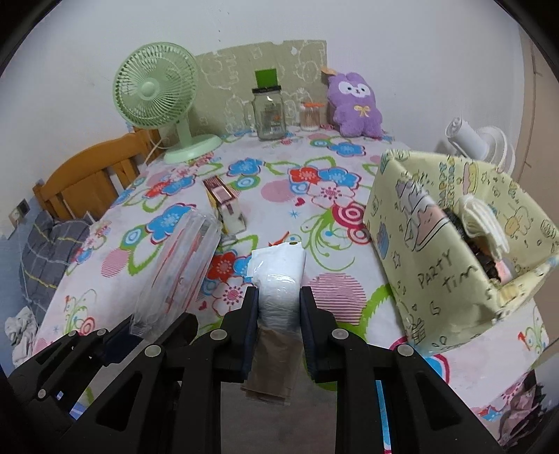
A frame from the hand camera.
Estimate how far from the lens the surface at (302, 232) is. Approx. 0.241 m
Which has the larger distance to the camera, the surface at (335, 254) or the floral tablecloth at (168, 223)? The floral tablecloth at (168, 223)
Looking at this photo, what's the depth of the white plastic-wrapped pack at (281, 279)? Approx. 0.113 m
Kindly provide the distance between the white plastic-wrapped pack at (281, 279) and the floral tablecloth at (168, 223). Approx. 0.243 m
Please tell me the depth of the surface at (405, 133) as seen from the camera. Approx. 0.587 m
